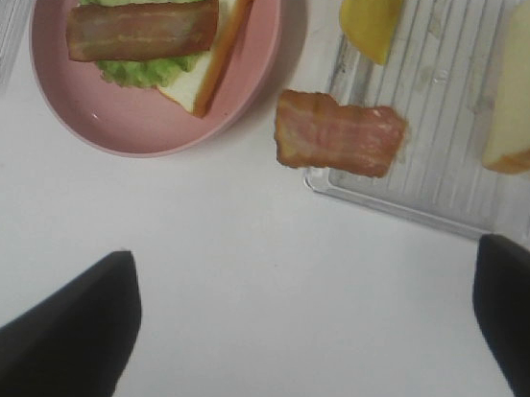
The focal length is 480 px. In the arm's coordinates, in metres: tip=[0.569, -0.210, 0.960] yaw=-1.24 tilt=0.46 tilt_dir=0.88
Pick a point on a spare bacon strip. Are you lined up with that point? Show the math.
Spare bacon strip: pixel (338, 134)
Spot straight below the gripper: (369, 205)
Offset right in the image: about -0.017 m
Offset up in the image: about 0.048 m
Image right, in the arm's axes = (cos(yaw), sin(yaw)) = (cos(-1.24), sin(-1.24)) = (0.325, -0.946)
Image up, in the arm's axes = (-sin(yaw), cos(yaw)) = (0.946, 0.325)
Move = offset right * image right + offset up * image up = -0.017 * (0.325, -0.946) + 0.048 * (0.946, 0.325) = (0.040, 0.032) m
Goal = tip + move = (0.569, -0.210) + (0.040, 0.032) = (0.609, -0.178) m
Length of the move = sqrt(0.040^2 + 0.032^2) = 0.051 m
Lined up (within 0.02 m)? 0.051 >= 0.02, so no
